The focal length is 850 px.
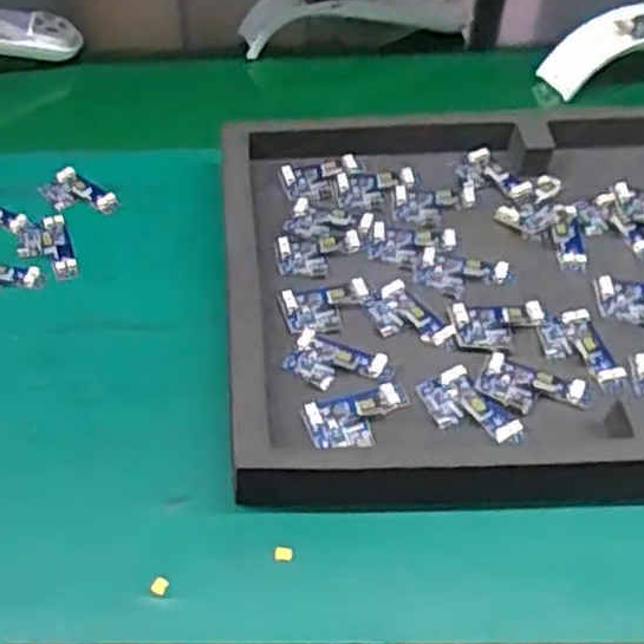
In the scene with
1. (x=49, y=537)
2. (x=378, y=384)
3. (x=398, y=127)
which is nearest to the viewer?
(x=49, y=537)

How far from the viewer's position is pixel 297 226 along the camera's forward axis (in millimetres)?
574

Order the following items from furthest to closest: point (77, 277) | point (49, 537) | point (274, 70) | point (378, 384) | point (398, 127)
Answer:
point (274, 70) → point (398, 127) → point (77, 277) → point (378, 384) → point (49, 537)

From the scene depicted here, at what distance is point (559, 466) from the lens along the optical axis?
0.44 metres

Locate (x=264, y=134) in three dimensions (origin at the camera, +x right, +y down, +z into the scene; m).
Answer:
(-0.043, -0.130, 0.605)

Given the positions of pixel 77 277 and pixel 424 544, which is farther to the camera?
pixel 77 277

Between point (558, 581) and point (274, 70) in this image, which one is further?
point (274, 70)

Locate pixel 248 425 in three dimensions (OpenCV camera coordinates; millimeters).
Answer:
(-41, 57, 455)

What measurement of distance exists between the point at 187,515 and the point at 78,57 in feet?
1.55

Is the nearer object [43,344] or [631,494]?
[631,494]

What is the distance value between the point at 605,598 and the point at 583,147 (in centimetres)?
33.7

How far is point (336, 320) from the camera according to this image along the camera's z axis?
52.1 cm

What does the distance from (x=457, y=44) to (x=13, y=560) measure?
0.60 metres

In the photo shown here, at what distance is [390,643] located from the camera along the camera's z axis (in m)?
0.41

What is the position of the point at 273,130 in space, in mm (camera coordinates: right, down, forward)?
(-37, -132, 606)

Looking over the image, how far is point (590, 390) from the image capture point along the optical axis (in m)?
0.50

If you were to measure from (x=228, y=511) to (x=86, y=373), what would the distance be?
0.427 feet

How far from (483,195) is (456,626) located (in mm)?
301

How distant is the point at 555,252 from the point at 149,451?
0.29 meters

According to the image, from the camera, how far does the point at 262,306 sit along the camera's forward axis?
0.53m

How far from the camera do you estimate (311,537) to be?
0.44 meters

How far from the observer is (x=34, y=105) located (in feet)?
2.48

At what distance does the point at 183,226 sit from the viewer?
1.968 ft
